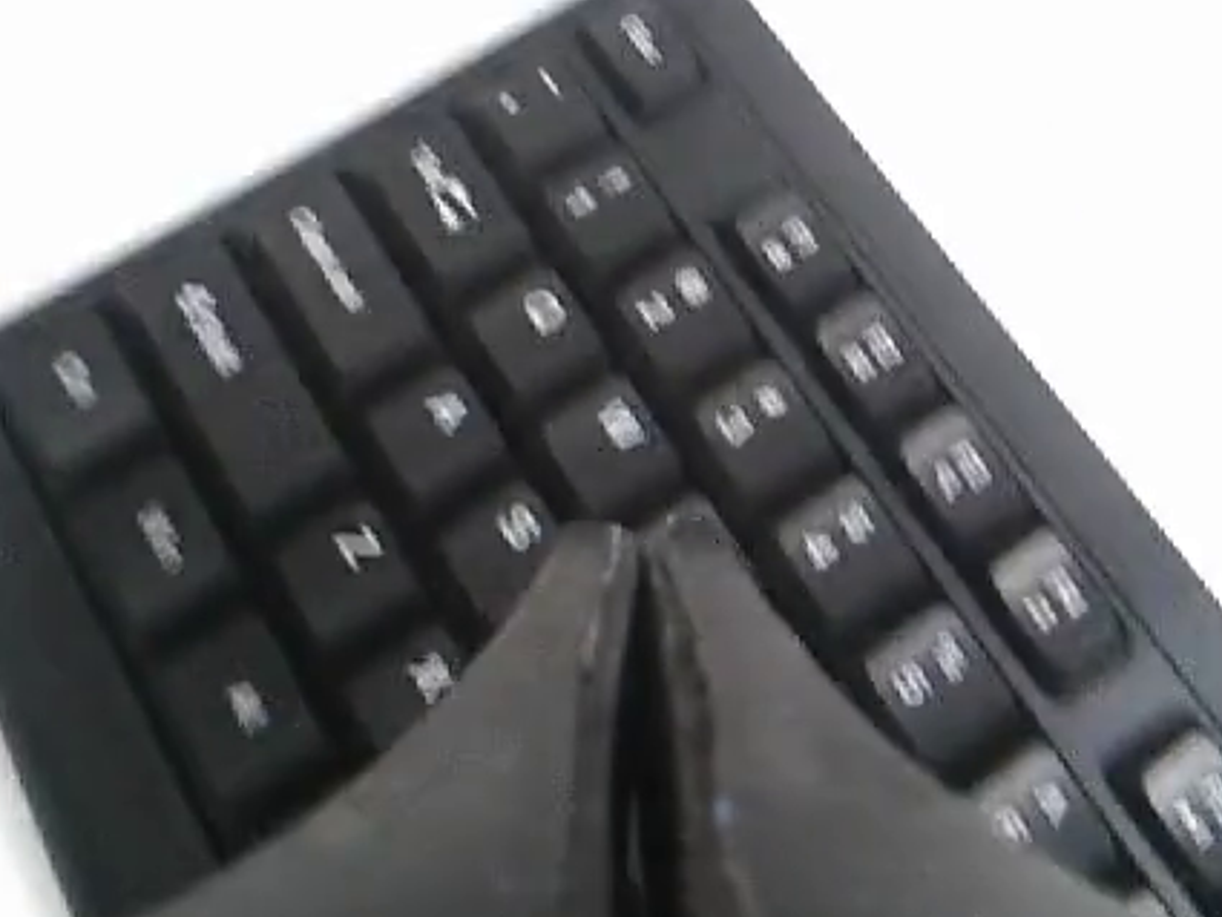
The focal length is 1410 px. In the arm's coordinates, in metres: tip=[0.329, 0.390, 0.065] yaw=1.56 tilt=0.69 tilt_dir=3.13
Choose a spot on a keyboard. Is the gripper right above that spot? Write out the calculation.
Keyboard: at (248, 487)
Going straight down, the gripper lands at: (615, 735)
Offset right in the picture: about -0.050 m
Offset up in the picture: about 0.029 m
Picture right, in the arm's axes = (cos(yaw), sin(yaw)) = (cos(1.56), sin(1.56)) = (0.011, 1.000)
Picture up, in the arm's axes = (-sin(yaw), cos(yaw)) = (-1.000, 0.011)
Move = offset right * picture right + offset up * picture up = -0.050 * (0.011, 1.000) + 0.029 * (-1.000, 0.011) = (-0.030, -0.050) m
New position = tip + move = (0.329, 0.390) + (-0.030, -0.050) = (0.299, 0.340) m
Length of the move = sqrt((-0.030)^2 + (-0.050)^2) = 0.058 m
Lined up (within 0.02 m)? 0.058 >= 0.02, so no
